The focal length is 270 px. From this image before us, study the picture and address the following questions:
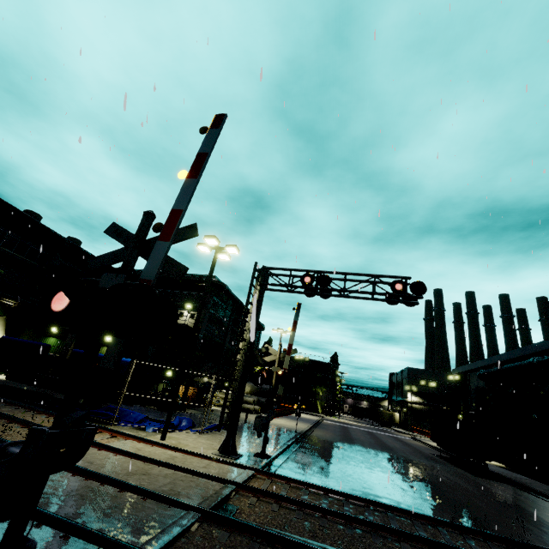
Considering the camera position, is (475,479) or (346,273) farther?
(475,479)

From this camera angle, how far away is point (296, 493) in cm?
916

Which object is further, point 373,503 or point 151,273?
point 373,503

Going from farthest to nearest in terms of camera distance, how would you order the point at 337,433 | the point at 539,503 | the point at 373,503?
the point at 337,433
the point at 539,503
the point at 373,503

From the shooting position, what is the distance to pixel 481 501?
524 inches

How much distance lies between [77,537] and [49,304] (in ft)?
13.2

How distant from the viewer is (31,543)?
10.00ft

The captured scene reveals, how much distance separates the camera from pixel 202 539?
17.8ft

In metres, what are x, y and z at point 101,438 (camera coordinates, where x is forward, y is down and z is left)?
(10.89, 6.52, 6.86)

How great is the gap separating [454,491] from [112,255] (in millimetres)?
19450

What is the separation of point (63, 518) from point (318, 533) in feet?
18.5

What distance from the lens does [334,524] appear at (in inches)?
289

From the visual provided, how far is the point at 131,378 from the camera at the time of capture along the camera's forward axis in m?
22.6

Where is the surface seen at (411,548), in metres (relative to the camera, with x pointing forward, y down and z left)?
(6.82, 6.81, -3.40)

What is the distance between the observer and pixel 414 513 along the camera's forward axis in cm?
873

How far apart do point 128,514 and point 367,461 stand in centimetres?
1724

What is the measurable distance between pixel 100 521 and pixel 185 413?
2040 centimetres

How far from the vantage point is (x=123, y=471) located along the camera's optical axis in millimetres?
7824

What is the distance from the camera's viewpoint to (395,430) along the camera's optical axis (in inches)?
2365

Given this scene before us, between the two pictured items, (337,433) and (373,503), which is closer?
(373,503)

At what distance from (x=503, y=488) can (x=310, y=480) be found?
15567 mm

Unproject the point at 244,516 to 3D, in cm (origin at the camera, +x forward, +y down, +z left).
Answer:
(705, 622, 78)

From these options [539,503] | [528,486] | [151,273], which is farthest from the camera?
[528,486]
